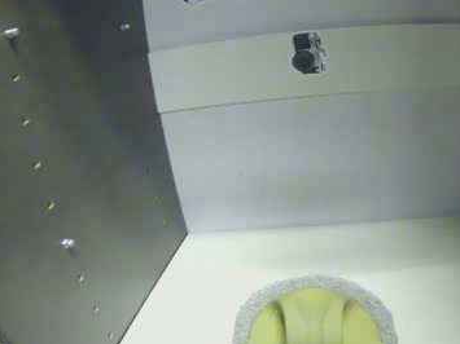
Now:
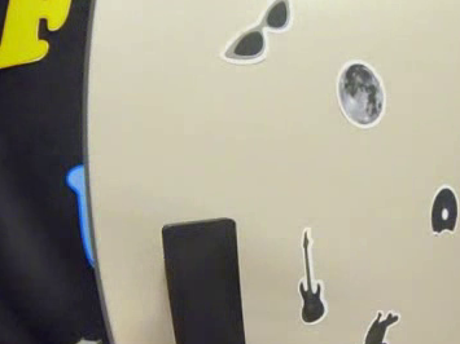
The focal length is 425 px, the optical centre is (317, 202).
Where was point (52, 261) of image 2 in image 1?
out of view
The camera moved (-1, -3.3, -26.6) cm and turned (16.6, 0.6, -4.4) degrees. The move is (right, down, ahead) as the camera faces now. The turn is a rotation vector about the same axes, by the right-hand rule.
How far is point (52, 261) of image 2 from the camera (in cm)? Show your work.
In image 1: out of view, so can't triangulate
Depth ≈ 66.4 cm
